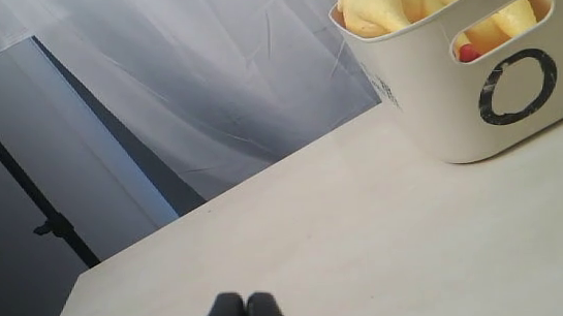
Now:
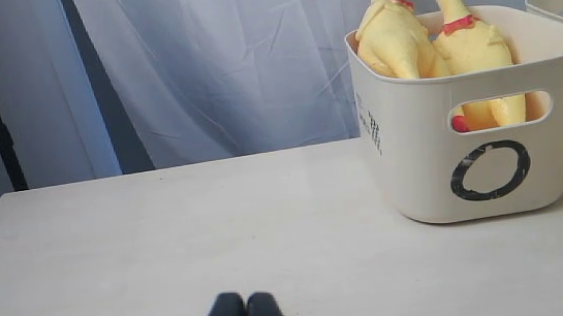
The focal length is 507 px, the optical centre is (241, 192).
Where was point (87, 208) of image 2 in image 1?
[152, 262]
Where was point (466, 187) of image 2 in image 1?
[498, 112]
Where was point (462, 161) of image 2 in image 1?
[483, 89]
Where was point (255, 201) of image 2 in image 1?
[301, 201]
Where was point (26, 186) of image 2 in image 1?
[97, 260]
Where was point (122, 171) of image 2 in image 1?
[178, 215]
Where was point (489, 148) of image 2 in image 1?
[505, 65]
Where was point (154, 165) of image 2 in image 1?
[204, 199]
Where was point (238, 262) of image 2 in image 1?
[301, 266]
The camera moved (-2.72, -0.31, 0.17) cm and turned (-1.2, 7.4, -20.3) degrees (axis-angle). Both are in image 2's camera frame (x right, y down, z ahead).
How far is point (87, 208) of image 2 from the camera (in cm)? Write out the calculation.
Same point in image 1: (152, 262)
Lens distortion: small
Without the rotation = (152, 262) rotated by (1.2, -7.4, 20.3) degrees = (66, 206)
Shift in x = 66 - 87 = -21 px
Pixels from centre = 66 - 241 = -175 px
Depth = (focal length * move right - pixels from centre * move ahead) / shift = (507 * (-2.72) - (-175) * 0.17) / (-21) = (-1379.04 - (-29.75)) / (-21) = -1349.29 / (-21) = 64.3 cm
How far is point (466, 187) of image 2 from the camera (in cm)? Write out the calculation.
Same point in image 1: (498, 112)
Lens distortion: small
Without the rotation = (498, 112) rotated by (1.2, -7.4, 20.3) degrees = (434, 184)
Shift in x = 434 - 466 = -32 px
Pixels from centre = 434 - 241 = 193 px
Depth = (focal length * move right - pixels from centre * move ahead) / shift = (507 * (-2.72) - 193 * 0.17) / (-32) = (-1379.04 - 32.81) / (-32) = -1411.85 / (-32) = 44.1 cm
